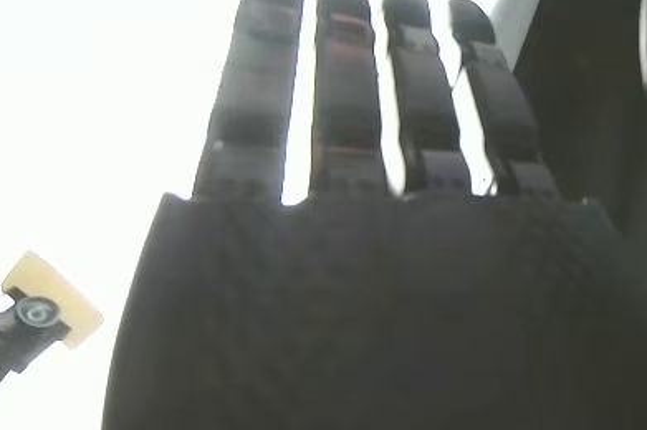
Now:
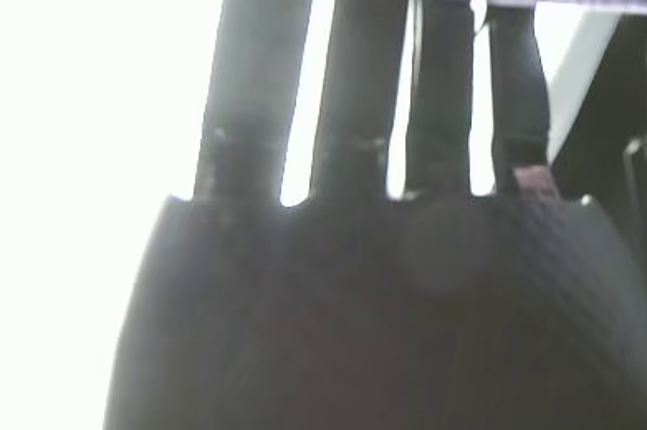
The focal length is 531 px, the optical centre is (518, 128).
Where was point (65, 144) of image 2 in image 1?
[96, 64]
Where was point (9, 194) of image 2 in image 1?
[55, 97]
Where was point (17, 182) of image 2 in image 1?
[61, 89]
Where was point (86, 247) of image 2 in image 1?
[103, 142]
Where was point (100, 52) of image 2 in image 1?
[124, 2]
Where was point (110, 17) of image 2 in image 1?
out of view
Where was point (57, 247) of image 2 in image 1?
[83, 139]
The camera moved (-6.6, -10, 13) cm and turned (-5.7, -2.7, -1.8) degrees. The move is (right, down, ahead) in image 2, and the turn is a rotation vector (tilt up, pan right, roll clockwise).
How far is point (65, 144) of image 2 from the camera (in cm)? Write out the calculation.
In image 1: (96, 64)
Lens distortion: too large to triangulate
Estimated depth ≈ 24.3 cm
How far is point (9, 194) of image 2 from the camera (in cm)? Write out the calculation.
In image 1: (55, 97)
Lens distortion: too large to triangulate
Estimated depth ≈ 23.7 cm
